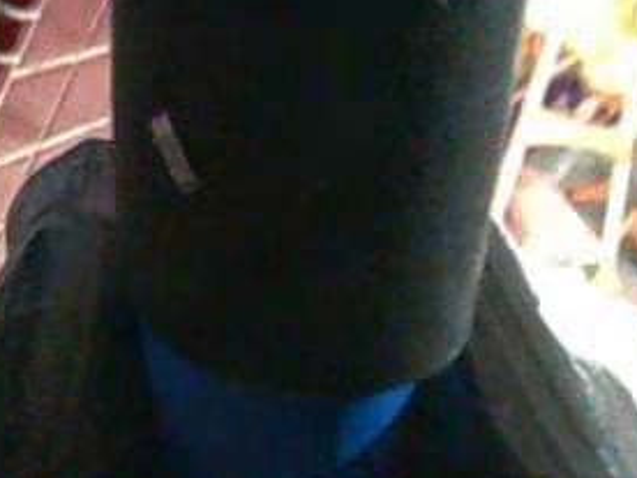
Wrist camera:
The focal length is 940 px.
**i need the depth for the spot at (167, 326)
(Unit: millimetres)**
60

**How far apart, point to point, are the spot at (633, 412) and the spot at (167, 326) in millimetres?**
32

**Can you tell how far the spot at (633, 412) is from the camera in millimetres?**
69

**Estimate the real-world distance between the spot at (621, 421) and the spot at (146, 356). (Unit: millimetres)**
31

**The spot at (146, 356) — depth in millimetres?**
62

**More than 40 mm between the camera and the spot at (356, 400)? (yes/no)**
Yes

